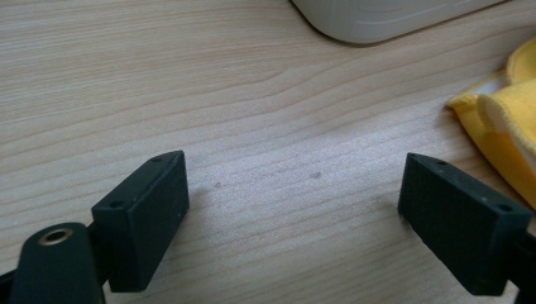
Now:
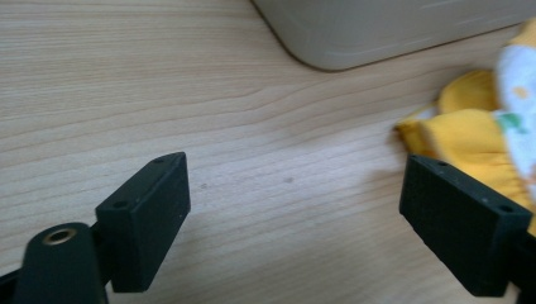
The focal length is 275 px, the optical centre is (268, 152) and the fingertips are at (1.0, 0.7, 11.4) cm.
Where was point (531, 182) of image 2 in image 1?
out of view
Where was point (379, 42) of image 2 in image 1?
[423, 4]
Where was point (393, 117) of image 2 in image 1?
[445, 93]
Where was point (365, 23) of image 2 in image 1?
out of view
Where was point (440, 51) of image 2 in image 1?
[502, 10]
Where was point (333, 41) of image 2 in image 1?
[363, 7]
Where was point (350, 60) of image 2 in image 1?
[386, 29]
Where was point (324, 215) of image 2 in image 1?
[359, 217]
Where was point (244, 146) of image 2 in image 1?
[263, 137]
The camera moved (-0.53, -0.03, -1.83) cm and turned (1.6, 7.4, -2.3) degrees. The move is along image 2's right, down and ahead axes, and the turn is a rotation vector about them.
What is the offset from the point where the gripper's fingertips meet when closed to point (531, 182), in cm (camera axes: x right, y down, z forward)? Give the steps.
In image 1: out of view, so can't triangulate
Depth by eye ≈ 11.1 cm
Right of the camera = (x - centre x) × depth / focal length = (531 - 268) × 11.1 / 275 = 10.6 cm
Down from the camera = (y - centre y) × depth / focal length = (182 - 152) × 11.1 / 275 = 1.2 cm
From the fingertips = (right, down, depth) - fingertips = (10.6, 1.2, 11.1) - (1.0, 0.7, 11.4) = (9.6, 0.5, -0.3) cm
Is that point where the fingertips would close? no
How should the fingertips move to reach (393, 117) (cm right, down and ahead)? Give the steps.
In image 1: (445, 93)
Lens distortion: small
Without the rotation = (445, 93) rotated by (-1.6, -7.4, 2.3) degrees = (400, 111)
Shift in x = 400 - 393 = 7 px, too small to triangulate
Depth by eye ≈ 15.7 cm
Right of the camera = (x - centre x) × depth / focal length = (393 - 268) × 15.7 / 275 = 7.1 cm
Down from the camera = (y - centre y) × depth / focal length = (117 - 152) × 15.7 / 275 = -2.0 cm
From the fingertips = (right, down, depth) - fingertips = (7.1, -2.0, 15.7) - (1.0, 0.7, 11.4) = (6.1, -2.7, 4.3) cm
Is that point where the fingertips would close? no
